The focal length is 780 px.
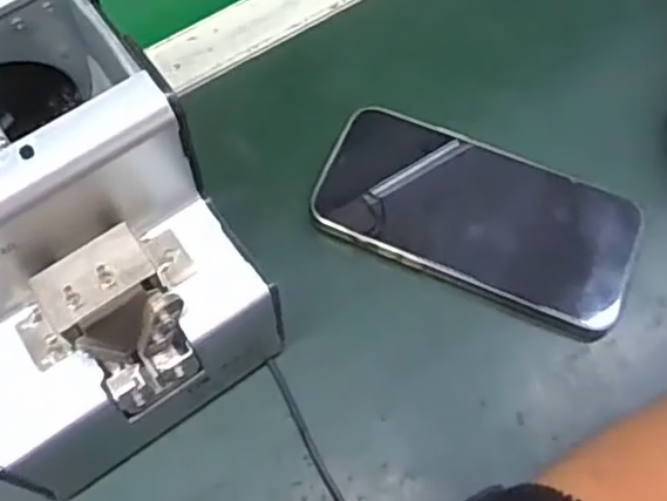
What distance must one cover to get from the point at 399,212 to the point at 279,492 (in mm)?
152

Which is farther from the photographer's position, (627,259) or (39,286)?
(627,259)

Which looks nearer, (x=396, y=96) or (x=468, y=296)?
(x=468, y=296)

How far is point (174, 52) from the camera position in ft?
1.517

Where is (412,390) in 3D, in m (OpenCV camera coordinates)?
(0.037, 0.066, 0.380)

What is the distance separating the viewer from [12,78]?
0.339 meters

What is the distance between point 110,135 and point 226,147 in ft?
0.541

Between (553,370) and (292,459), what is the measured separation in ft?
0.435

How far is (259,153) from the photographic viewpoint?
432 millimetres

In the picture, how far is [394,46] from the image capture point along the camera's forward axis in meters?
0.471

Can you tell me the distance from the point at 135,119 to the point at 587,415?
25.3 centimetres

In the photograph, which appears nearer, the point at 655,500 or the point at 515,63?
the point at 655,500

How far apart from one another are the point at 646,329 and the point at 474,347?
86 millimetres

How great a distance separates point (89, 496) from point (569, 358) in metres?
0.236

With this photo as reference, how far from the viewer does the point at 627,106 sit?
456 millimetres

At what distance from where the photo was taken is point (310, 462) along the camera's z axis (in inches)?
14.43

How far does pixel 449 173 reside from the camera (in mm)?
423

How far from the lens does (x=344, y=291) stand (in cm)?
39.9

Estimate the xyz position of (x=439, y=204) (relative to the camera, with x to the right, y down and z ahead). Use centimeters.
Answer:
(5.5, -2.5, 41.8)

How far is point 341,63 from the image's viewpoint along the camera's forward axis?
1.496 feet

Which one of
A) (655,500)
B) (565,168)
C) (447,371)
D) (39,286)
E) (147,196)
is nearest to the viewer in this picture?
(655,500)

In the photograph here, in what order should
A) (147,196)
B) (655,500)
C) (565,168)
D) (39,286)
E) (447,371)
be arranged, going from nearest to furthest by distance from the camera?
(655,500)
(39,286)
(147,196)
(447,371)
(565,168)

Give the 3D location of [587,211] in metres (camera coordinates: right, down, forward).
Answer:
(0.131, -0.021, 0.414)
